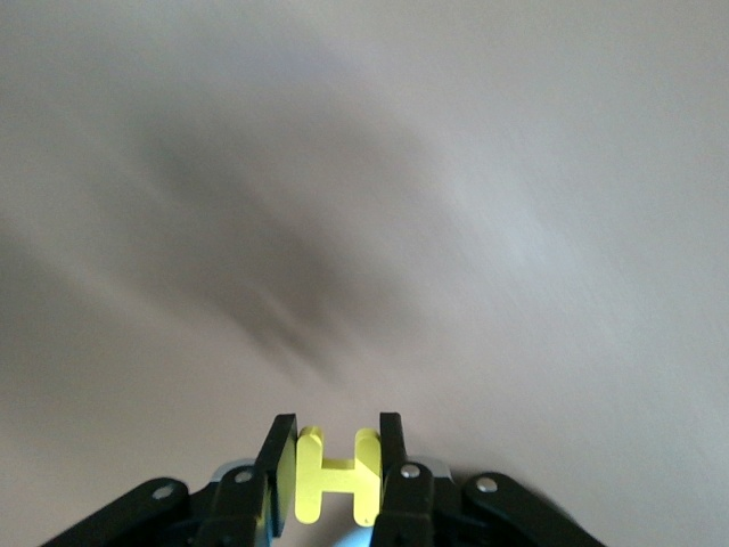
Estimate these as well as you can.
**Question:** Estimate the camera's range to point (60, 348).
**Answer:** Looks like 24.1 cm.

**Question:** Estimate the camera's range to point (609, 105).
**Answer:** Looks like 20.0 cm.

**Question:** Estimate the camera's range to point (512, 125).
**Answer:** Looks like 20.4 cm.

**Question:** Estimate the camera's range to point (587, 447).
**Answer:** Looks like 24.0 cm.

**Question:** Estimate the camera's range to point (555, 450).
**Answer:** Looks like 24.2 cm.

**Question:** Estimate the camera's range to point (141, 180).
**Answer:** Looks like 21.8 cm.

